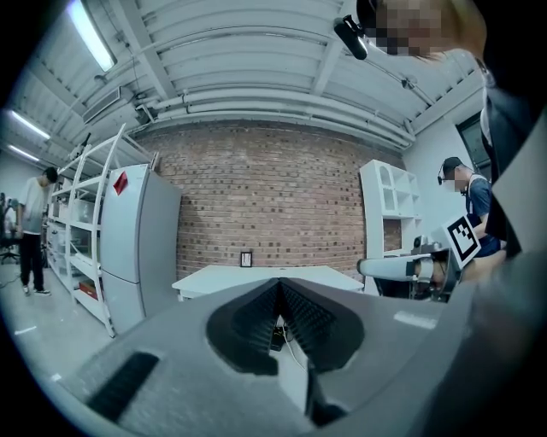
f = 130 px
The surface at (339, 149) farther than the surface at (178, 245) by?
1.2 feet.
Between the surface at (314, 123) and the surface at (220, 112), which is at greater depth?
The surface at (314, 123).
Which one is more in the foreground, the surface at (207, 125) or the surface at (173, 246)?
The surface at (173, 246).
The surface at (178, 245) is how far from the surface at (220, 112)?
5.3 feet.
